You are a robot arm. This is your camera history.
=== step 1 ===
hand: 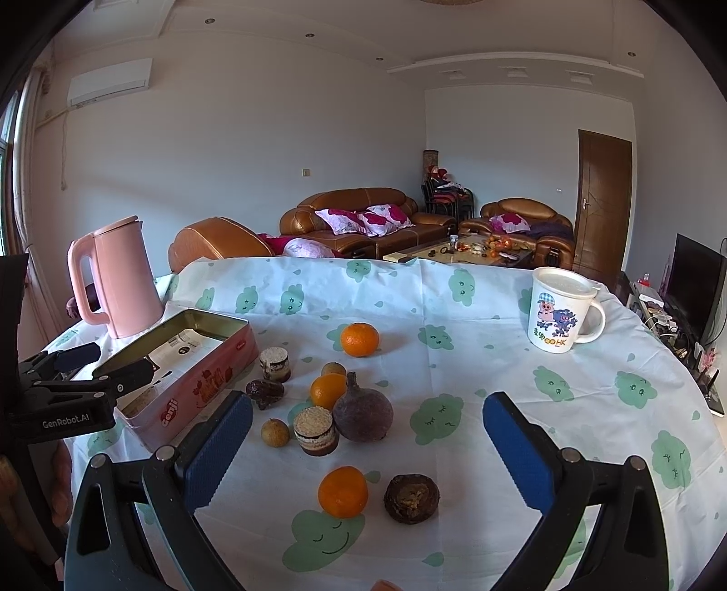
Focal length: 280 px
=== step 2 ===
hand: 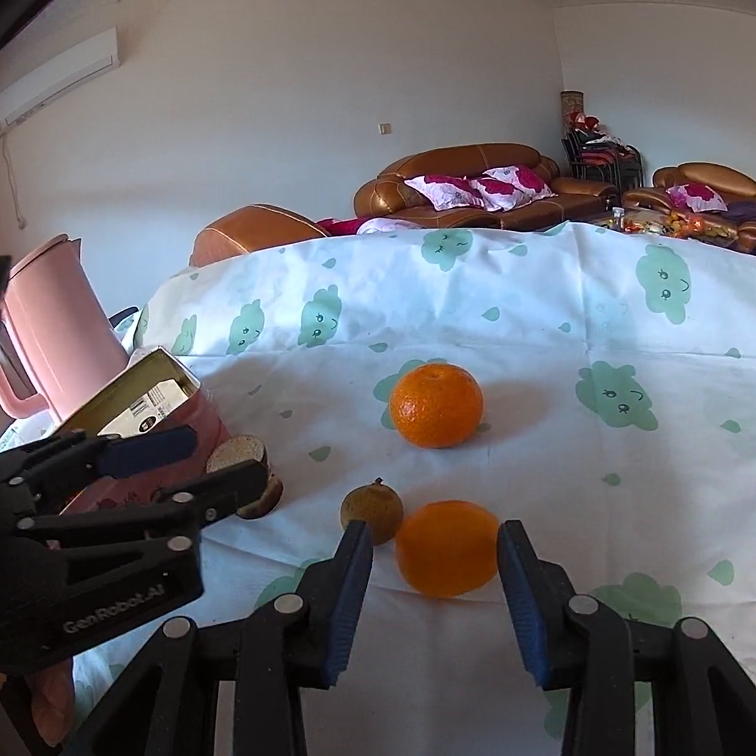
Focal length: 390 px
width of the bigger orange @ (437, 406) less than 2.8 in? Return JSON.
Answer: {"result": true}
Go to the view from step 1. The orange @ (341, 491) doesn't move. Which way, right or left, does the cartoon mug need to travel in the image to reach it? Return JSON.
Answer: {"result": "left"}
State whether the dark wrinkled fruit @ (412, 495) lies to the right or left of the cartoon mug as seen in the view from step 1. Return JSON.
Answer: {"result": "left"}
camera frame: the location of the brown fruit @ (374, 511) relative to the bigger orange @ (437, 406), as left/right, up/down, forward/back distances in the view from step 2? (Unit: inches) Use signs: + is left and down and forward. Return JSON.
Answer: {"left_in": 1.0, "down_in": 1.7, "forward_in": -1.2}
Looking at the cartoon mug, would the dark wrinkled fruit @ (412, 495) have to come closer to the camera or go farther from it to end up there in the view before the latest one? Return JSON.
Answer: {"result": "farther"}
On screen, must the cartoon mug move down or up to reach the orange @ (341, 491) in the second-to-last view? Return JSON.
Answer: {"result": "down"}
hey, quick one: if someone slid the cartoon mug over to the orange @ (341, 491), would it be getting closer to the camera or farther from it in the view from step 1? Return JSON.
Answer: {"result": "closer"}
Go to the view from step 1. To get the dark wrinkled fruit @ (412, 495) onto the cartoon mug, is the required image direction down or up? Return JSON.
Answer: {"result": "up"}
